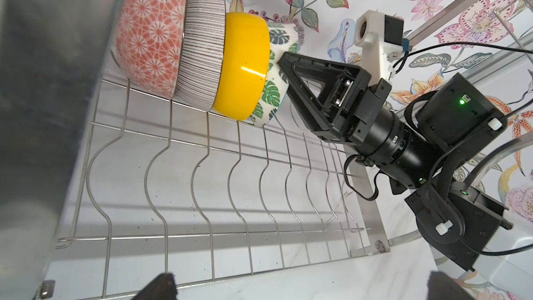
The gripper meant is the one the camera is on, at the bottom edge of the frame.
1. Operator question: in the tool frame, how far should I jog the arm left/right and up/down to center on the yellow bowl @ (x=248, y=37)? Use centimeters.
Move 5.1 cm left and 5.9 cm up.
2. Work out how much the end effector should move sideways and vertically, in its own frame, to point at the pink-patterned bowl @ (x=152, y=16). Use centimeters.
Go 10.9 cm left and 7.8 cm up.
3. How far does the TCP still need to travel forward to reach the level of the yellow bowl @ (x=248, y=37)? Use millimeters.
The yellow bowl @ (x=248, y=37): 196 mm.
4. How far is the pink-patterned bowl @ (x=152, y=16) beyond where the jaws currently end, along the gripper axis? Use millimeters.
I'd say 144 mm.
